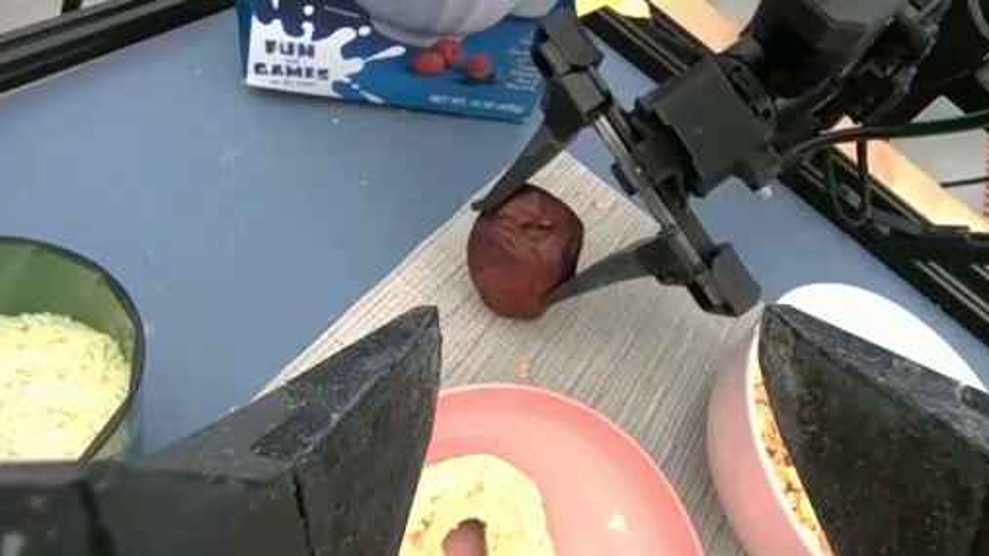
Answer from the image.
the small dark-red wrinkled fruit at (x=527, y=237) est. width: 2.2 inches
